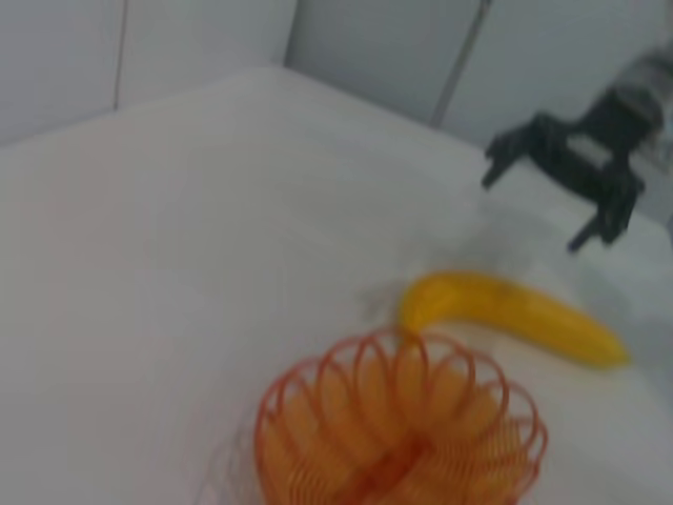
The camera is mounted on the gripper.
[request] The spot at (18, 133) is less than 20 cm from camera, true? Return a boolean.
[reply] false
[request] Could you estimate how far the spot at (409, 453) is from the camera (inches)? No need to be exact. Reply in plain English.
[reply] The spot at (409, 453) is at a depth of 14 in.
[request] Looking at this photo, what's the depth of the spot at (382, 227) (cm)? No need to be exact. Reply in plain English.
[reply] The depth of the spot at (382, 227) is 59 cm.
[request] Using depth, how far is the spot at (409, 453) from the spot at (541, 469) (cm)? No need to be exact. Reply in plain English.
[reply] The segment joining the spot at (409, 453) and the spot at (541, 469) has a length of 9 cm.
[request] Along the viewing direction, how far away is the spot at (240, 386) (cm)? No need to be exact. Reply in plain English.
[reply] Relative to the camera, the spot at (240, 386) sits at a depth of 38 cm.
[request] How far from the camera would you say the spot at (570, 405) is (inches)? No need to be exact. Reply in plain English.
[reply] From the lens, the spot at (570, 405) is about 18 in away.
